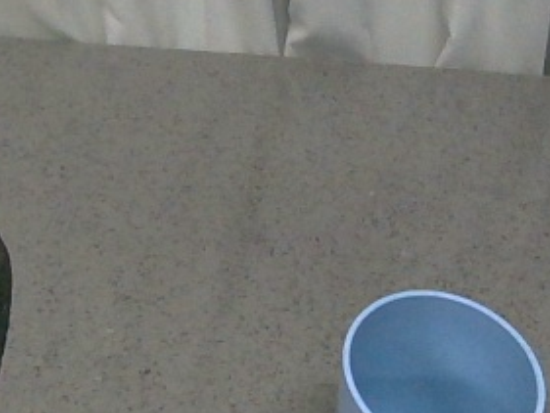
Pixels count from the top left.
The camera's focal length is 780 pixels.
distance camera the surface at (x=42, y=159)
Approximately 22.1 inches.
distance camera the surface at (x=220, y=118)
Approximately 24.5 inches.
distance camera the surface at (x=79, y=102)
Approximately 24.7 inches.
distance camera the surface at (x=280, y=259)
Approximately 19.6 inches.
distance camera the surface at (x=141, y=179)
Approximately 21.7 inches.
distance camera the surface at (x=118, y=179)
Approximately 21.6 inches.
